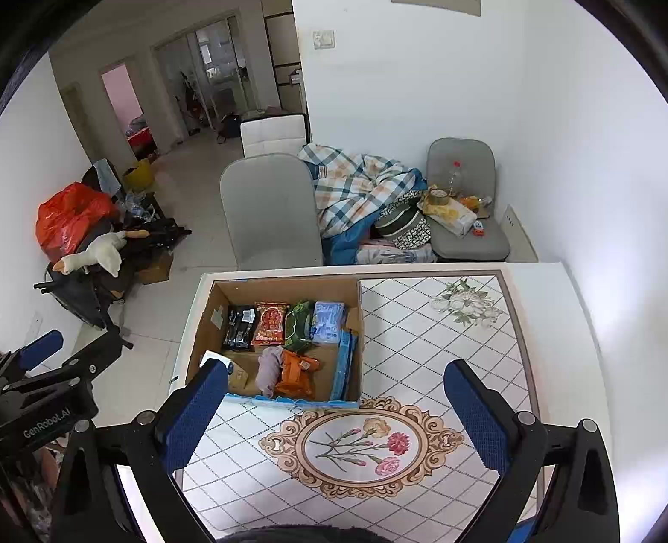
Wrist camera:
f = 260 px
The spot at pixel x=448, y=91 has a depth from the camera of 91.4 cm.
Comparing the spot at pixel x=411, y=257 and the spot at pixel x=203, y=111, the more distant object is the spot at pixel x=203, y=111.
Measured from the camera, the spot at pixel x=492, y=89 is 83.5 cm away.
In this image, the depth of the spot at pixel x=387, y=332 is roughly 57.6 cm.
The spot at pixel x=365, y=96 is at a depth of 100.5 cm.
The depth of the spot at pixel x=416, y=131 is 110.6 cm.
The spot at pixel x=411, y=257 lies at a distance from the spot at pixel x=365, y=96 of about 79.6 cm.
